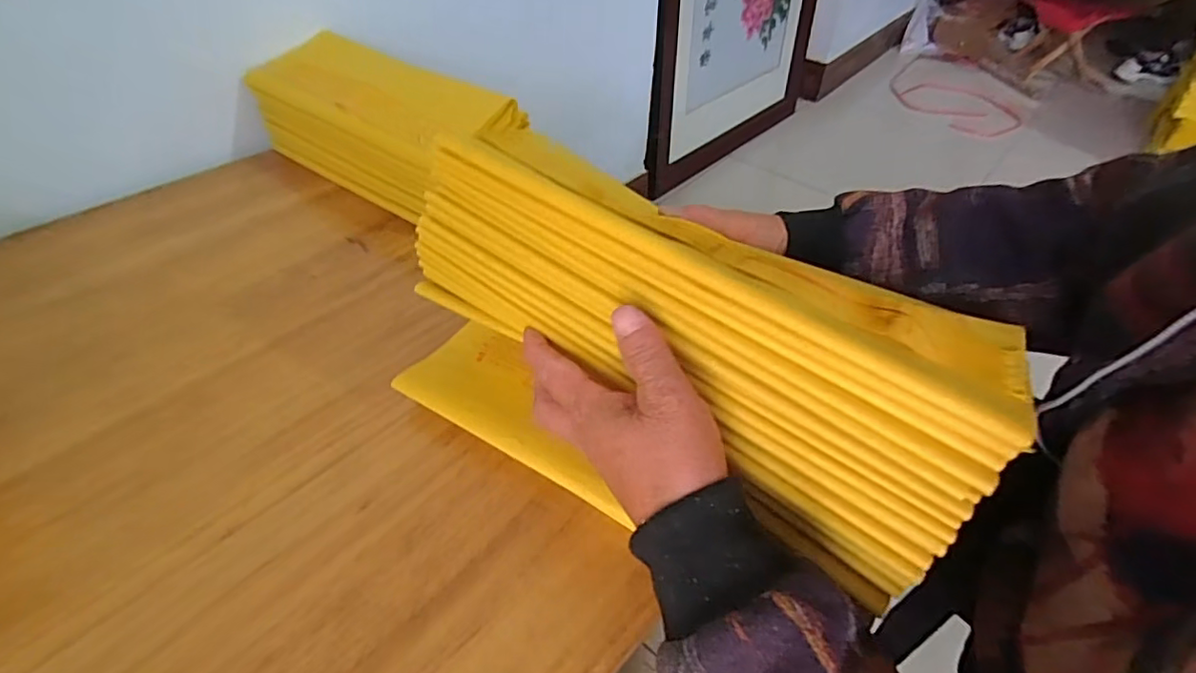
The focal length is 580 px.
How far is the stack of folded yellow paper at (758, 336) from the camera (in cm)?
34.3
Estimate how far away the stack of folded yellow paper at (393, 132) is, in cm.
60.9
